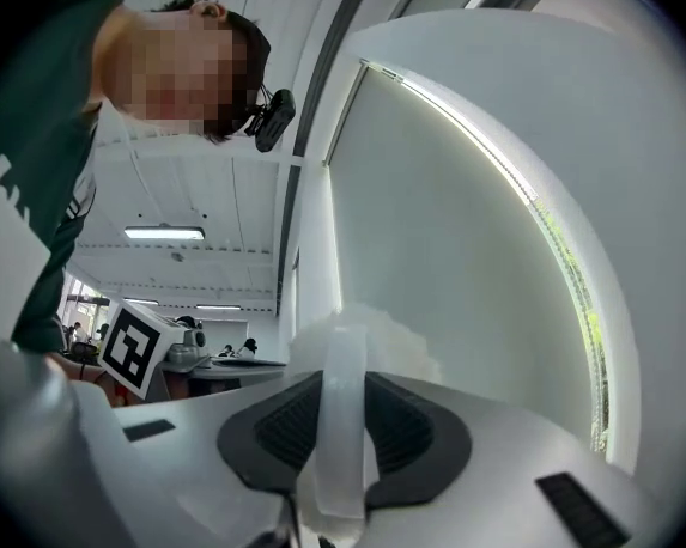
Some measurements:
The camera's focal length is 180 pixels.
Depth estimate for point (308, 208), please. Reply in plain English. From the lens, point (308, 208) is about 1.074 m away.
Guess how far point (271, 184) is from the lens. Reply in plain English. The camera sees point (271, 184) at a depth of 1.680 m.
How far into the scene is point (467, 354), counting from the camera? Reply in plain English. From the viewpoint of this photo, point (467, 354) is 0.242 m away.
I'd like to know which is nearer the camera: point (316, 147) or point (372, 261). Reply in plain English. Comparing point (316, 147) with point (372, 261), the nearer to the camera is point (372, 261).
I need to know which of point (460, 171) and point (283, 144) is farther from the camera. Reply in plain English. Comparing point (283, 144) and point (460, 171), the more distant object is point (283, 144).
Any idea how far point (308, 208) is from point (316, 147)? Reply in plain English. A string stretched from point (308, 208) to point (316, 147) would measure 0.512 m.
